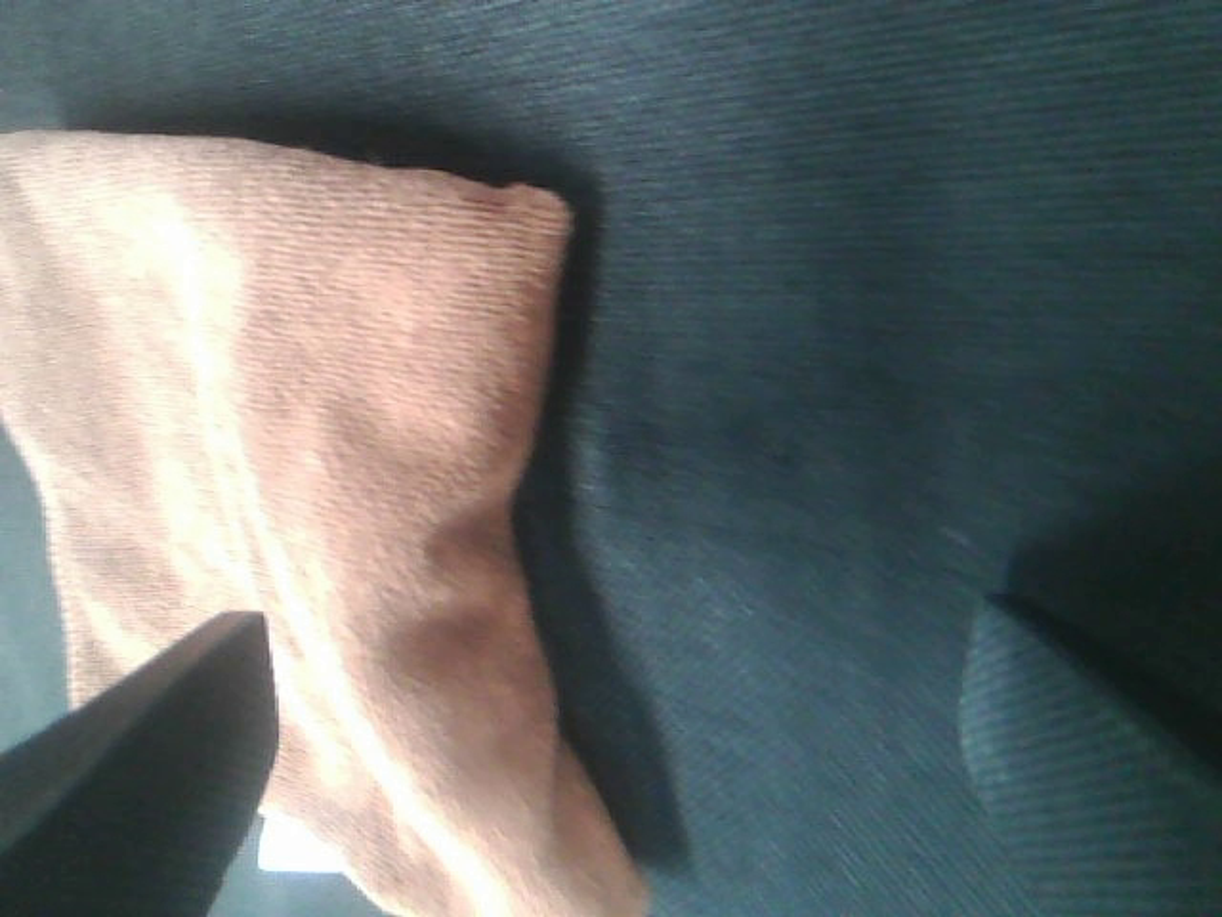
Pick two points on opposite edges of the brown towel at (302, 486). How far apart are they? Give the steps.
Actual span ≈ 13.8 cm
Edges: (265, 145), (344, 859)
Apparent span = √((344 − 265)² + (859 − 145)²) = 718 px
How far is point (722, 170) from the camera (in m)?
0.13
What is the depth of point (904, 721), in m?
0.14
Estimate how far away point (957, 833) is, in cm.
13.9
